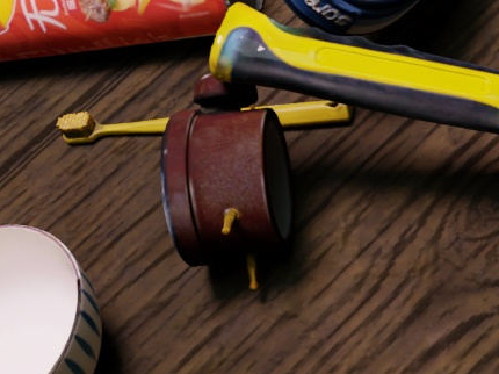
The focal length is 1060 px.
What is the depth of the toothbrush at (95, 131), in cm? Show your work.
Edge pixels: (57, 130), (353, 109)
Real size across the line of sight: about 17.8 cm
Apparent size = sqrt((353 - 57)^2 + (130 - 109)^2) = 297 px
Distance = focal length * real size / apparent size = 1060 * 17.8 / 297 = 63.5 cm
